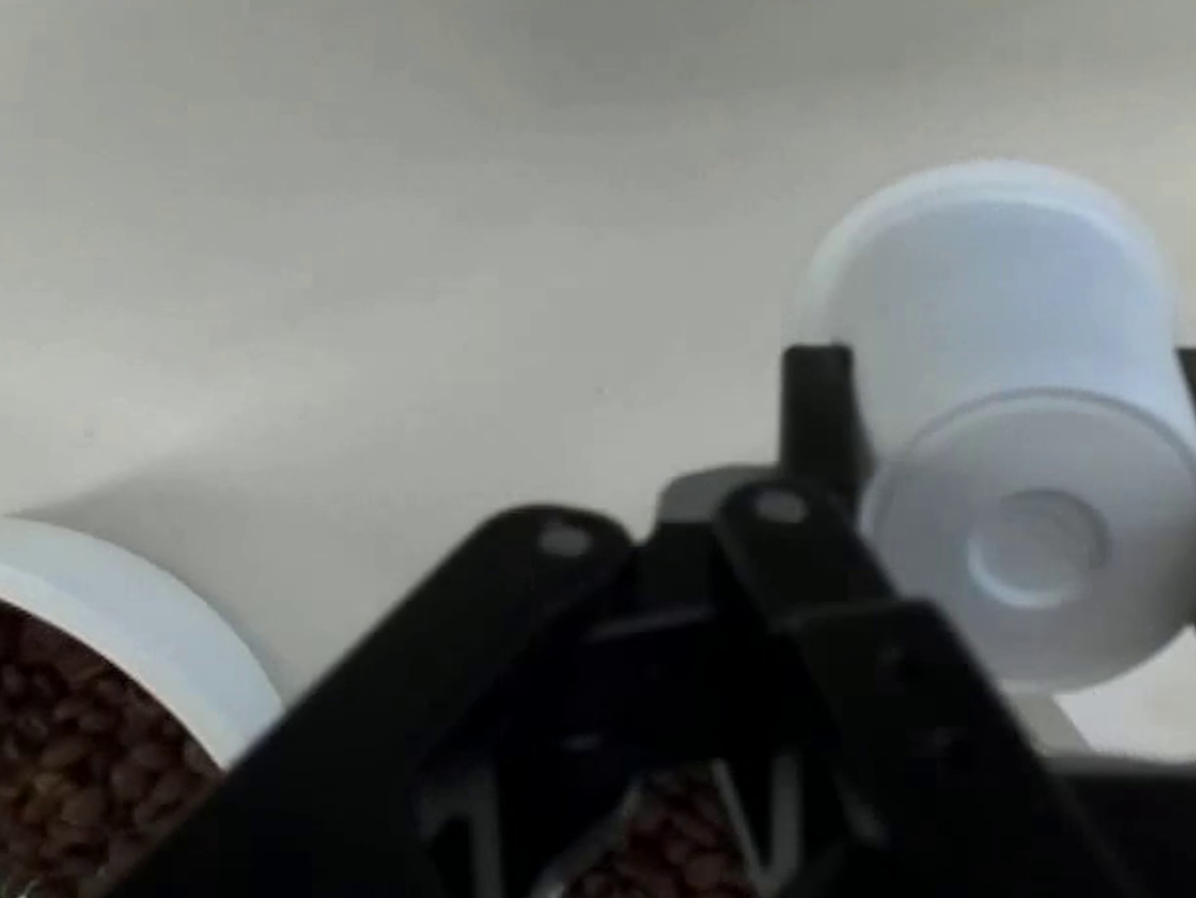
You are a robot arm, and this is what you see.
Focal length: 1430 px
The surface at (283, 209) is 0.000 metres above the table.
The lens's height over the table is 0.244 metres.
